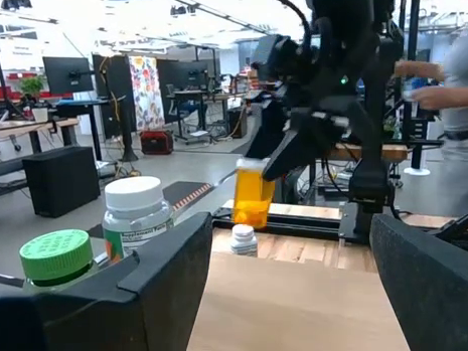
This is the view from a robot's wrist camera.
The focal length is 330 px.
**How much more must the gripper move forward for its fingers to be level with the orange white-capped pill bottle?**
20 centimetres

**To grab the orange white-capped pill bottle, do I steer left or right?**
left

